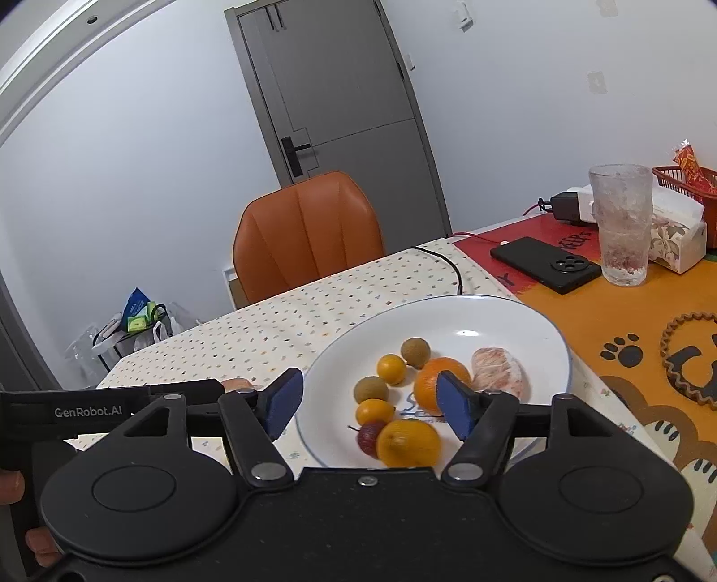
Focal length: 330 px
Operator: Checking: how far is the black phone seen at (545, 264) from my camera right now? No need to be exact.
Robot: about 37 cm
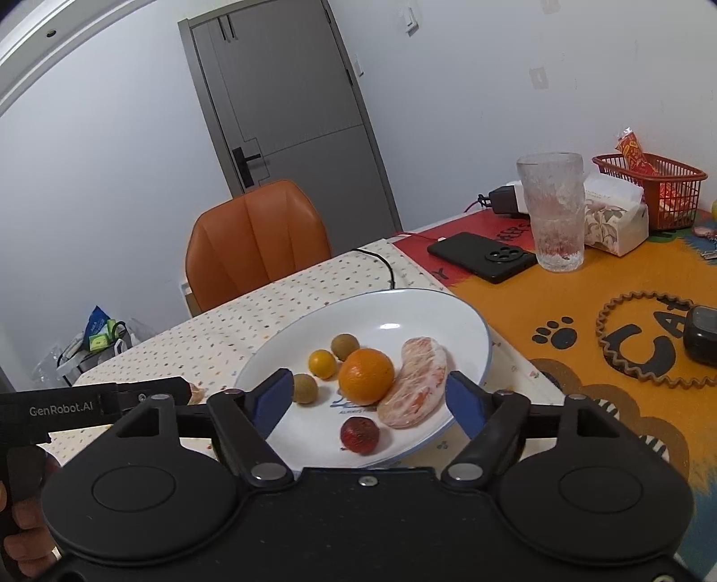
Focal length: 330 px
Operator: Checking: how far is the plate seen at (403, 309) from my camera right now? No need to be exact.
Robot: about 31 cm
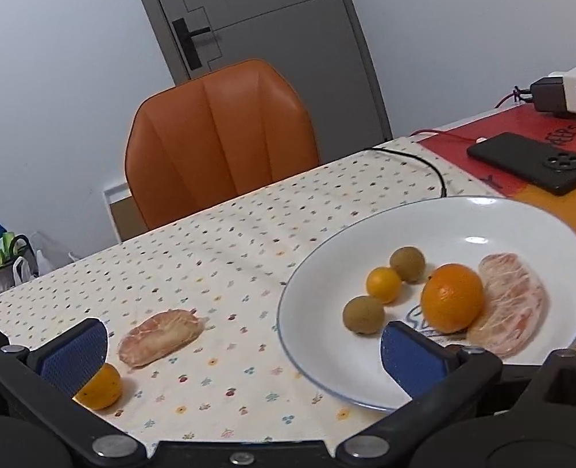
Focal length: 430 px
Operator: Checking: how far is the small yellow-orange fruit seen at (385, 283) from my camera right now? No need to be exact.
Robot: about 29 cm
